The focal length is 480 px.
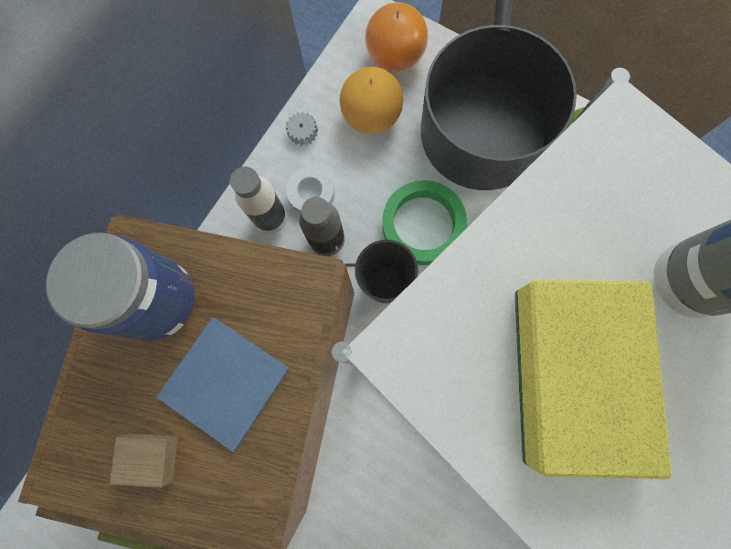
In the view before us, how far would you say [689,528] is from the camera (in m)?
0.290

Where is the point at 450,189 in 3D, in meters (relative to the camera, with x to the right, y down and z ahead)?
(0.105, -0.105, 0.601)

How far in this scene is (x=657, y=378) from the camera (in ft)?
0.894

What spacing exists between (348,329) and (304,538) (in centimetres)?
24.0

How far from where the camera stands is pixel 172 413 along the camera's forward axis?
0.423 metres

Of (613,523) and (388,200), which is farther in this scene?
(388,200)

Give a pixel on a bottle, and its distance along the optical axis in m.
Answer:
(322,226), 0.519 m

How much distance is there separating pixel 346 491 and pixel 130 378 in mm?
276

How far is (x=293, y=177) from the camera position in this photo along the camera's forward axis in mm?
616

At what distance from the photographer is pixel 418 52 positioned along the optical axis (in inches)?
24.21

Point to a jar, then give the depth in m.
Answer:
[119, 288], 0.342 m

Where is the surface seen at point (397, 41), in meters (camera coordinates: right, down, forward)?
(0.040, -0.286, 0.596)

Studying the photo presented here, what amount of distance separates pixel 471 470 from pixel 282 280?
0.765ft

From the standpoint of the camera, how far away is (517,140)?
63.3 cm

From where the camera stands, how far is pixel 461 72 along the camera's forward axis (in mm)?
638

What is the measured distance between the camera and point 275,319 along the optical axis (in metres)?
0.437

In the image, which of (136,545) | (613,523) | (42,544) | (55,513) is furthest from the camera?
(42,544)

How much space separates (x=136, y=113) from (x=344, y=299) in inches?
16.51

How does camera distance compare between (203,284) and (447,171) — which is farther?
(447,171)
